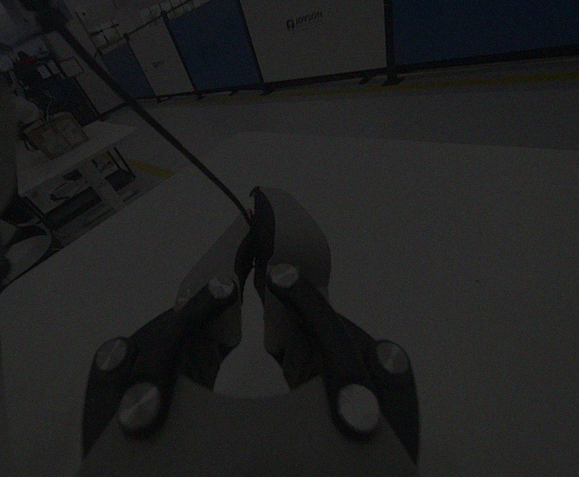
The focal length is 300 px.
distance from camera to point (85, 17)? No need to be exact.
13 ft
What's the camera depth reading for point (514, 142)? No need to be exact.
5 ft
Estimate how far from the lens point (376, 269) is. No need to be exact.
1 ft
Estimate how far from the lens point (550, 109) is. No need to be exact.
5 ft
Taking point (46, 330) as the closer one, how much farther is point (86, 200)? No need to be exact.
6 ft
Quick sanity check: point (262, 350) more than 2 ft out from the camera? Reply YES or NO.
NO
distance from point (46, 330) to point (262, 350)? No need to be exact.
1 ft
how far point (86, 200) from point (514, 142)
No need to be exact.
9 ft
